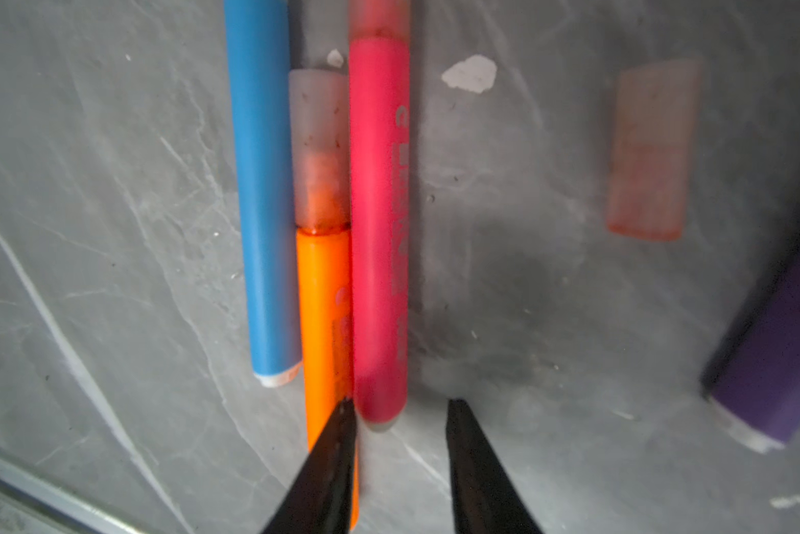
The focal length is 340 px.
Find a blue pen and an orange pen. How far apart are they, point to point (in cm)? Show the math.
Blue pen: pixel (260, 191), depth ≈ 8.8 cm
Orange pen: pixel (324, 307), depth ≈ 9.3 cm
Difference across the image ≈ 3.3 cm
Depth difference = 9.3 - 8.8 = 0.5 cm
Total distance = √(difference across the image² + depth difference²) = √(3.3² + 0.5²) = 3.3 cm
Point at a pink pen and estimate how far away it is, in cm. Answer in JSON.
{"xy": [379, 217], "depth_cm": 8.5}
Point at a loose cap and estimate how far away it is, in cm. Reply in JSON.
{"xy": [652, 148], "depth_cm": 7.5}
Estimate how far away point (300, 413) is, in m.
0.117
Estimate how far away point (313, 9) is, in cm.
9.0
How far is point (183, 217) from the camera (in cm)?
10.8
